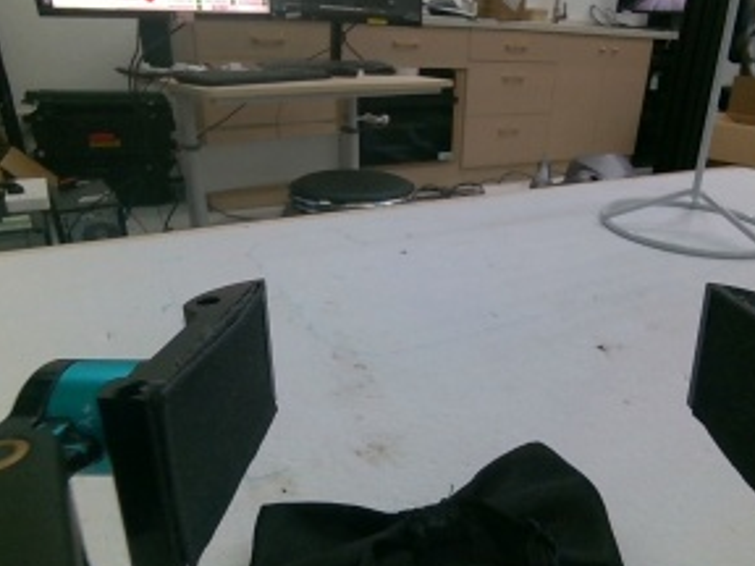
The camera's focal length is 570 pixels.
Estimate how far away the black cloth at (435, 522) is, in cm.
15.9
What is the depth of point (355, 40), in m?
2.496
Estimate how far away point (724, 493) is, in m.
0.187
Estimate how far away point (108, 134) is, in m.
2.289
